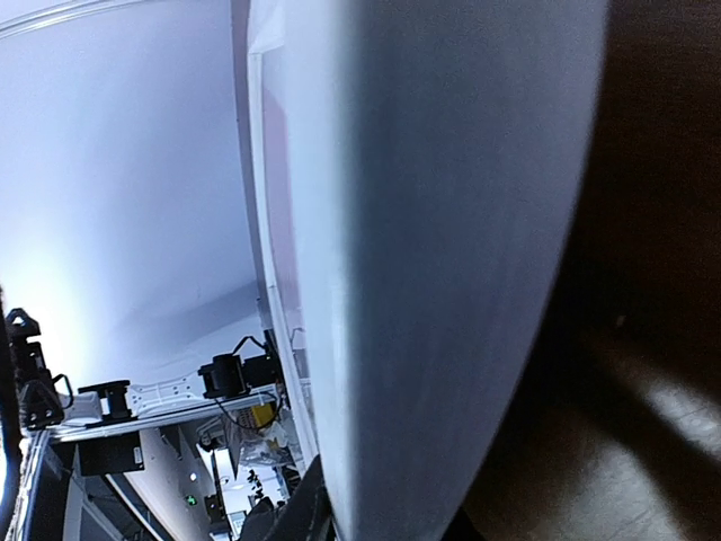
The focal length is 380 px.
Is the distance from the camera to point [206, 165] smaller than the distance from the camera to point [585, 481]? Return a boolean.
False
Depth check: which is nearer the camera, point [634, 170] or point [49, 353]?
point [634, 170]
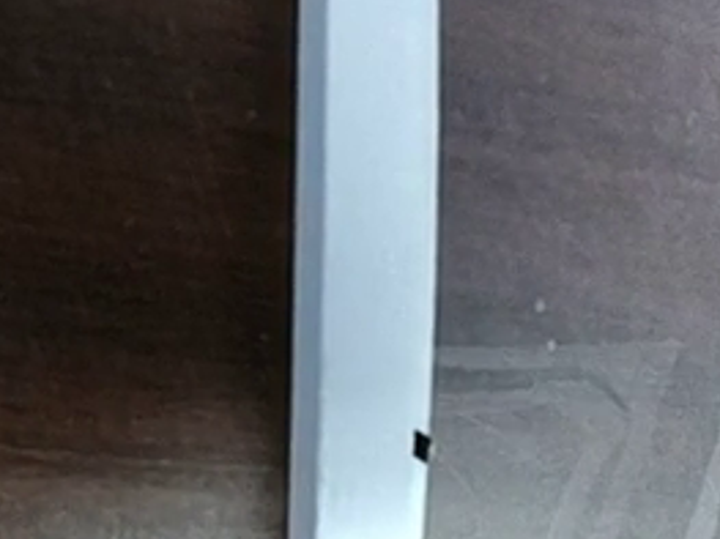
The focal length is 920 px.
Is the distance from the camera to point [379, 373] smaller than the distance from the camera to point [535, 187]? Return a boolean.
True
Depth check: which is nearer the camera, point [606, 283] or point [395, 324]?
point [395, 324]
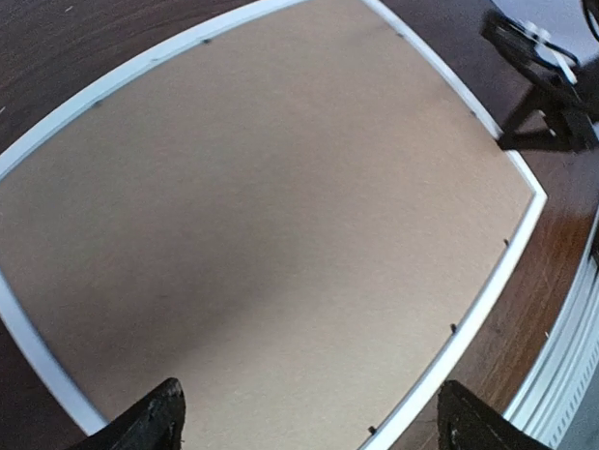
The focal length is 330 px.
Is the distance from the camera to point [530, 164] smaller than the distance from the camera to point [145, 351]? Return a boolean.
False
Depth check: which is nearer the camera, point [136, 420] or point [435, 58]?
point [136, 420]
